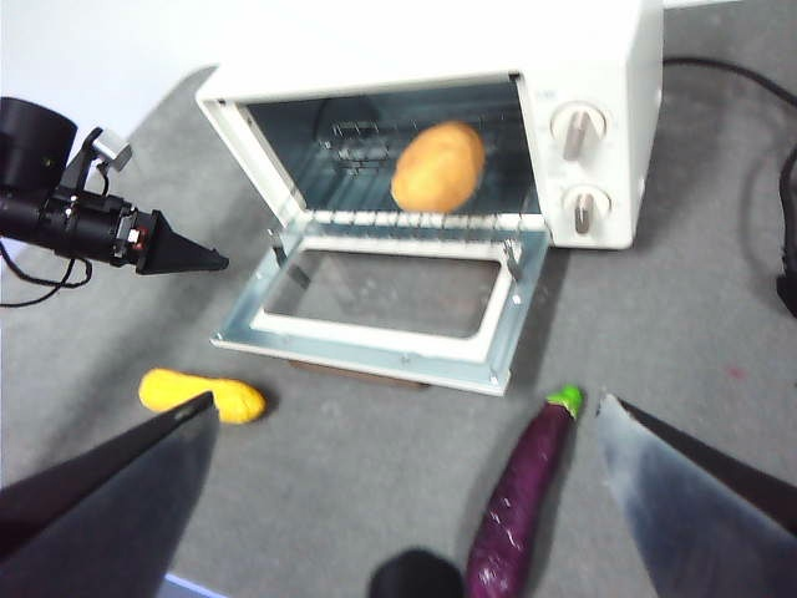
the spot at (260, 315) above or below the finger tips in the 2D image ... Above.
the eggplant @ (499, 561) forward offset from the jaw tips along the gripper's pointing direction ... 14.5 cm.
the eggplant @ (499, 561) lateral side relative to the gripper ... Right.
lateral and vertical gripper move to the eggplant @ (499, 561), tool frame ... Right: 5.6 cm and down: 20.1 cm.
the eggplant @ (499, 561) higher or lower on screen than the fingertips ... Lower.
